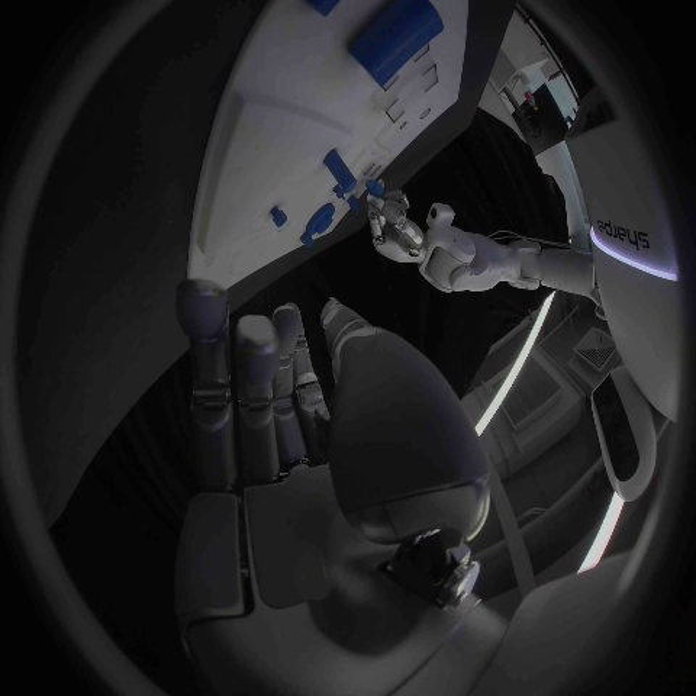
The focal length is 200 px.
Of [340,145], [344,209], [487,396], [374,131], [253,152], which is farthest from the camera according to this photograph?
[487,396]

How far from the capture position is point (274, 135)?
0.310 feet

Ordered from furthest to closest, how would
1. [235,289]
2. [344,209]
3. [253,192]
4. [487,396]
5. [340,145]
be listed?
[487,396]
[344,209]
[235,289]
[340,145]
[253,192]

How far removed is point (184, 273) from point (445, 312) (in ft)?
4.106

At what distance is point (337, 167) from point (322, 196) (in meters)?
0.125

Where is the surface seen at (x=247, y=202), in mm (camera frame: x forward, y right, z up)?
(130, -77, 94)

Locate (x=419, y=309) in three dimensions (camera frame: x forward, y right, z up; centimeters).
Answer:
(109.7, 45.8, 18.0)

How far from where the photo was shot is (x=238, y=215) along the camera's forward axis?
13.4 centimetres

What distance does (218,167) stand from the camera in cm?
8.7

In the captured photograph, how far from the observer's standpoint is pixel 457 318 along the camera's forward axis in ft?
3.695

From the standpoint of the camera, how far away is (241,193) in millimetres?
117

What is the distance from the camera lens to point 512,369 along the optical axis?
139.9 cm

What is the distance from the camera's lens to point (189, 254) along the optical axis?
14.0 cm

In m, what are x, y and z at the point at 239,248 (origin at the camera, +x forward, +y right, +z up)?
(0.205, -0.123, 0.095)

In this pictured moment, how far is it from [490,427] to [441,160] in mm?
2395

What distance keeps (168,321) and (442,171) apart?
126.6 cm

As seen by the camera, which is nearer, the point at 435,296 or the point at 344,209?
the point at 344,209

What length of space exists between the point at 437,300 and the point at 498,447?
1.911 metres

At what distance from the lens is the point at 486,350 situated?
1.225 m

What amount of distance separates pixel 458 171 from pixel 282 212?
4.020ft

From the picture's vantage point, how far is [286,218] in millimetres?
176

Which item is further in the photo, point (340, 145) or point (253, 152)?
point (340, 145)

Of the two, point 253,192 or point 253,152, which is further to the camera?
point 253,192
